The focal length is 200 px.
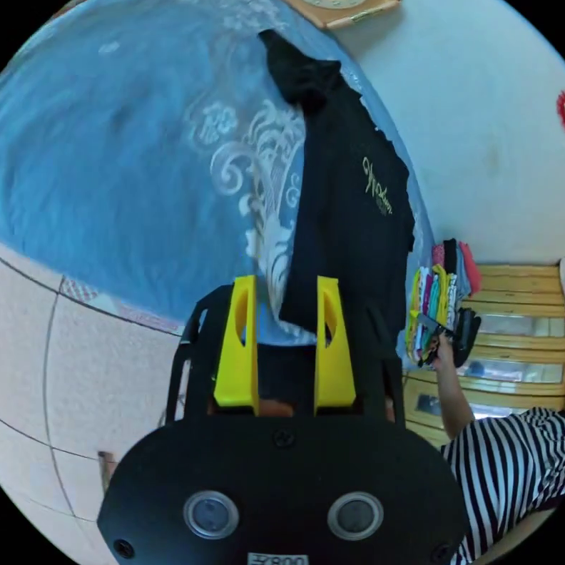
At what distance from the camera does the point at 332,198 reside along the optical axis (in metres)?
0.324

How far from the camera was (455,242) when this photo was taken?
1.260 m

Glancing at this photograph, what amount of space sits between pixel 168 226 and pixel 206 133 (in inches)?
4.70

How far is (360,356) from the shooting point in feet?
0.245

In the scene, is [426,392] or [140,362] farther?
[426,392]

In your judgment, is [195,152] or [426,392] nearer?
[195,152]

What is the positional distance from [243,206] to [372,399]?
0.220 metres

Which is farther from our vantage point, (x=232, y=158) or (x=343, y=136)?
(x=343, y=136)

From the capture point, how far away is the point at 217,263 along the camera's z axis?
0.206 m

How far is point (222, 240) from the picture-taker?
0.207 metres

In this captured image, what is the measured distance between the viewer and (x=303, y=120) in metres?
0.302

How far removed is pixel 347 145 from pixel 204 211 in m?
0.340

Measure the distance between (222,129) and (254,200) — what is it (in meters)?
0.101

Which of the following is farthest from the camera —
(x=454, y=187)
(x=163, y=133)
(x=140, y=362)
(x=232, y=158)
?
(x=454, y=187)

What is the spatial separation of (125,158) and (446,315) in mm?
1116

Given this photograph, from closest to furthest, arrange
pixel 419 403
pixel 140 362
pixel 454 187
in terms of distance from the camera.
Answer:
pixel 140 362
pixel 454 187
pixel 419 403

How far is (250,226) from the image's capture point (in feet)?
0.745

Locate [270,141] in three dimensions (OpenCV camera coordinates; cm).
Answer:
(-1.8, -20.5, 25.0)

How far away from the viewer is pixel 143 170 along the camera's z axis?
14.4 cm

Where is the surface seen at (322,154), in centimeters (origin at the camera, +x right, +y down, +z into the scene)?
(7.1, -22.8, 31.0)

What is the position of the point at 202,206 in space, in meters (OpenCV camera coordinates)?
(-0.082, -0.078, 0.189)

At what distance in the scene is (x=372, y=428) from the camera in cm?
4.6

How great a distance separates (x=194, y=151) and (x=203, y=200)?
0.058 metres
